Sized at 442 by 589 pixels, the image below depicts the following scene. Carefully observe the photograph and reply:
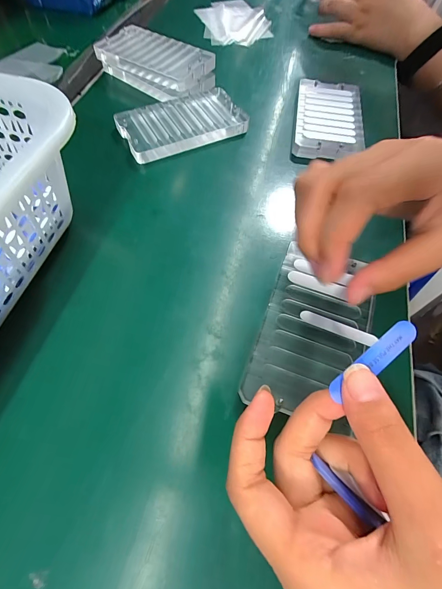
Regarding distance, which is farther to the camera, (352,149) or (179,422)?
(352,149)

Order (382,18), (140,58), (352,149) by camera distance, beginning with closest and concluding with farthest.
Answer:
(352,149) < (140,58) < (382,18)

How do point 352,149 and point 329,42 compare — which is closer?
point 352,149

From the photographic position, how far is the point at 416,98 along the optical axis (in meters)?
0.400

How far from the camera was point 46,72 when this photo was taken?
33.8 cm

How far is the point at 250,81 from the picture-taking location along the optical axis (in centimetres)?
33.9

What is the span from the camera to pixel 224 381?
18.3 cm

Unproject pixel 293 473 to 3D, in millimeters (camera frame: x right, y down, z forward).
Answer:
(31, 77, 124)

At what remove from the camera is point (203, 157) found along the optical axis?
0.926ft

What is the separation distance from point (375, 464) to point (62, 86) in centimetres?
43.7

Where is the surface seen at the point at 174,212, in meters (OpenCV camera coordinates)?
(-0.039, -0.071, 0.248)

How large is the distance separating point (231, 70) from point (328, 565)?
1.416 feet

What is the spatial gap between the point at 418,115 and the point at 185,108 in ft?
1.207

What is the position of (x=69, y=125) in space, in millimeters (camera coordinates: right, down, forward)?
(-90, -101, 173)

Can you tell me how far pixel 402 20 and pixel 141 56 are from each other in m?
0.334

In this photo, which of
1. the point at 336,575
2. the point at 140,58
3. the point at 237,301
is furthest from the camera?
the point at 140,58

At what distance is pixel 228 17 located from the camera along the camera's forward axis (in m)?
0.407

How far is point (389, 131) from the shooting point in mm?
472

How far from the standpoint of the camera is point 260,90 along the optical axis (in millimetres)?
334

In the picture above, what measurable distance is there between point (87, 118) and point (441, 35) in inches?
16.71

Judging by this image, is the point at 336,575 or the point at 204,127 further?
the point at 204,127

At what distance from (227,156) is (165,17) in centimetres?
32.1

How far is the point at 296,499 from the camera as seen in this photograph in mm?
119
